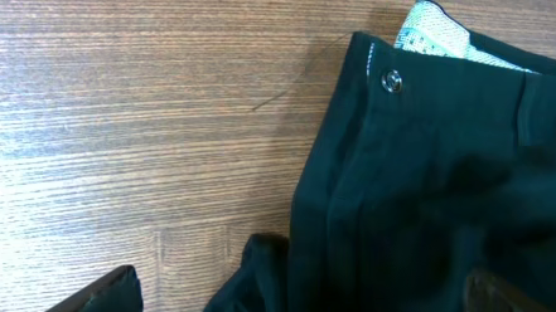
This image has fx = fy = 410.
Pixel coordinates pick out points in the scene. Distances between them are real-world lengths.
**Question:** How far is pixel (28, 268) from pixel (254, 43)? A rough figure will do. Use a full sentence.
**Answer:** The Euclidean distance from pixel (28, 268) to pixel (254, 43) measures 0.17 m.

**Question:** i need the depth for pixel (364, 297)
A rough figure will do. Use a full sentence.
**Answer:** Looking through the camera, pixel (364, 297) is about 0.24 m away.

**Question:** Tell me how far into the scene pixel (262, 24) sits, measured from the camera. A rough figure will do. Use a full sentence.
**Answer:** Seen from the camera, pixel (262, 24) lies at a depth of 0.25 m.

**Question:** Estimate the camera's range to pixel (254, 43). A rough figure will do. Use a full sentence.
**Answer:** Pixel (254, 43) has a depth from the camera of 0.25 m.

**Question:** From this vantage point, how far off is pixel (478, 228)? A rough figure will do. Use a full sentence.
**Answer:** The range from the camera to pixel (478, 228) is 0.26 m.

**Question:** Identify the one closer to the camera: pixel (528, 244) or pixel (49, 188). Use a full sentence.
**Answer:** Of pixel (528, 244) and pixel (49, 188), the shallower in depth is pixel (49, 188).

